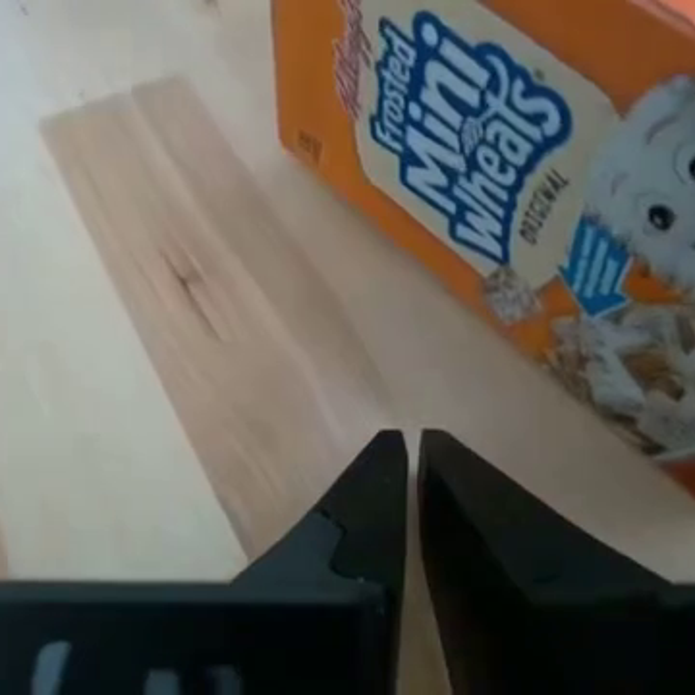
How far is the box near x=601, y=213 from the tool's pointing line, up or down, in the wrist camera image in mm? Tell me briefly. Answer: Estimate: 43 mm up.
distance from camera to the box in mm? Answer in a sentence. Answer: I'd estimate 87 mm.
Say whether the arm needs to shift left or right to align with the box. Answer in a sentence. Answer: For the box, it's right.
